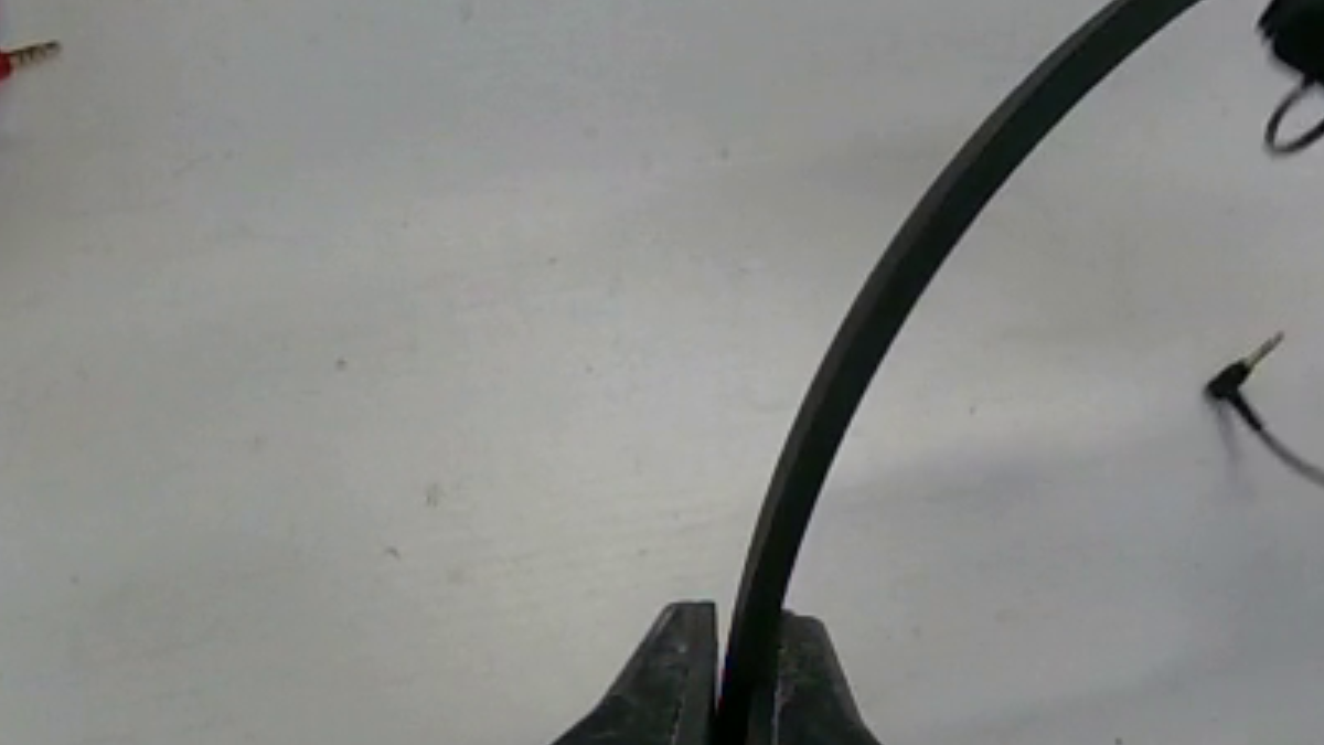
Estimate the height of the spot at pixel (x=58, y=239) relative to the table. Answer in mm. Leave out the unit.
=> 0
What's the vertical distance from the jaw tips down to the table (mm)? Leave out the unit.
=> 221
